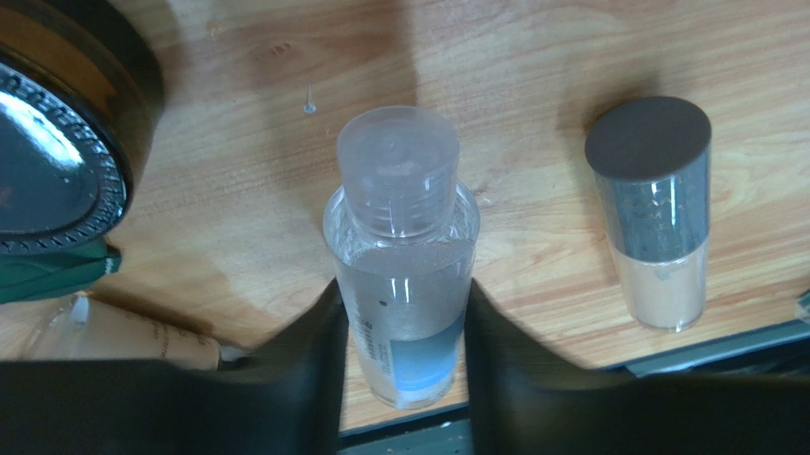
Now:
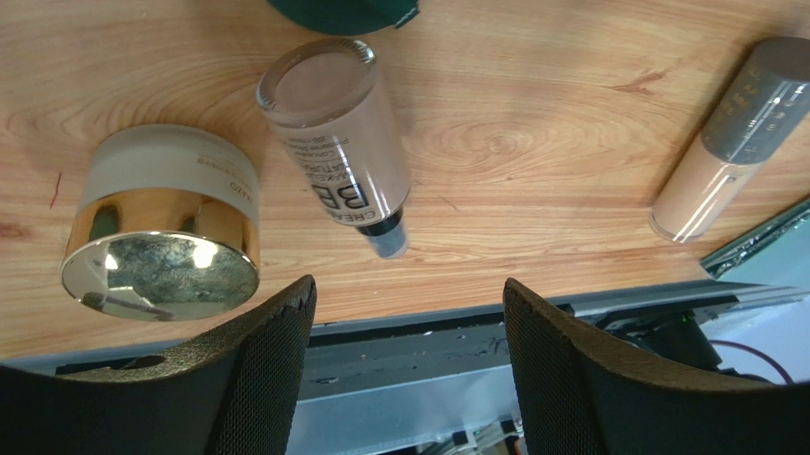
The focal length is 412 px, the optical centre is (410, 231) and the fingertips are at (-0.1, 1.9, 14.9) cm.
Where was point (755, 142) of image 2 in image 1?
[648, 243]
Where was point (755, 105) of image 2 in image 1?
[618, 210]
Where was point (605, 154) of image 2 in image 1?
[494, 264]
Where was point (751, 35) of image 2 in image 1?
[577, 113]
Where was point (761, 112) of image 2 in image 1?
[628, 215]
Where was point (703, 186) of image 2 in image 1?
[644, 285]
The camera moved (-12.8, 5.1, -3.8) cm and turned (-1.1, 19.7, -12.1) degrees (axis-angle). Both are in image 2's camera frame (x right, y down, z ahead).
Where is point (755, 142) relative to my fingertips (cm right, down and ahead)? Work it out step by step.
In image 1: (648, 243)
Lens distortion: small
Without the rotation = (648, 243) rotated by (1.1, -19.7, 12.1) degrees = (480, 264)
Shift in x = 480 - 755 = -275 px
Pixels from centre = 480 - 410 = 70 px
Depth = (focal length × move right - pixels from centre × move ahead) / shift = (412 × (-12.8) - 70 × (-3.8)) / (-275) = (-5273.6 - (-266)) / (-275) = -5007.6 / (-275) = 18.2 cm
Right of the camera ≈ 15.4 cm
Down from the camera ≈ -4.0 cm
Offset = (right, down, depth) - fingertips = (15.4, -4.0, 18.2) - (-0.1, 1.9, 14.9) = (15.5, -5.9, 3.3) cm
Is that point where the fingertips would close? no
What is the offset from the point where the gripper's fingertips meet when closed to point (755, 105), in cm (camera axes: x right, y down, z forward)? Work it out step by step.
In image 1: (618, 210)
Lens distortion: small
Without the rotation = (618, 210) rotated by (1.1, -19.7, 12.1) degrees = (463, 230)
Shift in x = 463 - 755 = -292 px
Pixels from centre = 463 - 410 = 53 px
Depth = (focal length × move right - pixels from centre × move ahead) / shift = (412 × (-12.8) - 53 × (-3.8)) / (-292) = (-5273.6 - (-201.4)) / (-292) = -5072.2 / (-292) = 17.4 cm
Right of the camera ≈ 14.8 cm
Down from the camera ≈ -5.4 cm
Offset = (right, down, depth) - fingertips = (14.8, -5.4, 17.4) - (-0.1, 1.9, 14.9) = (14.9, -7.3, 2.5) cm
Is that point where the fingertips would close? no
